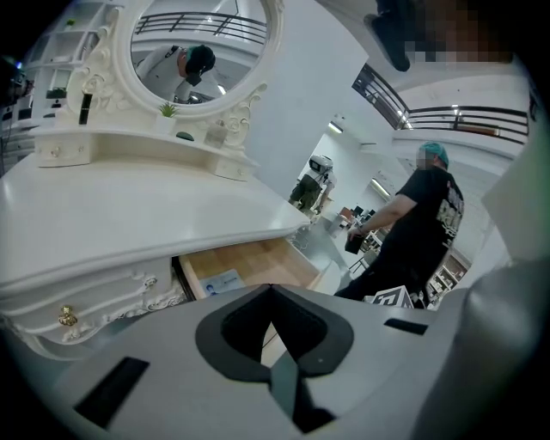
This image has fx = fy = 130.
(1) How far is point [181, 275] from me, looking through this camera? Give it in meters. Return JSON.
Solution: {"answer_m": 0.202}
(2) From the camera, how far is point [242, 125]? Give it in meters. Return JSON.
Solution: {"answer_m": 0.464}
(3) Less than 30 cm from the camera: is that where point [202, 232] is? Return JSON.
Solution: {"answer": true}
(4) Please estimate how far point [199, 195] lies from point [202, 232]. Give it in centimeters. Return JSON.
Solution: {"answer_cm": 13.2}
